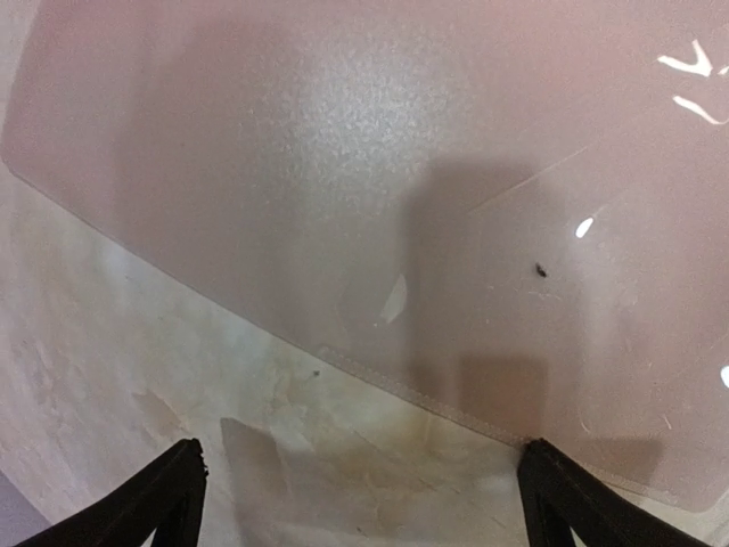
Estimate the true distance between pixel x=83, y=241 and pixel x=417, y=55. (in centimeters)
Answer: 11cm.
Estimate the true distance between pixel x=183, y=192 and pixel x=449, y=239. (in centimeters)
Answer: 7cm.
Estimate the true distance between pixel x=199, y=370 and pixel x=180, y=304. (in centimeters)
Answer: 2cm.
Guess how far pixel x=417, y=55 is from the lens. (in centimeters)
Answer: 8cm.
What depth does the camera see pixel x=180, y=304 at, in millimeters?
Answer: 102mm.
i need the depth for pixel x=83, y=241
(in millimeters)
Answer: 104mm.
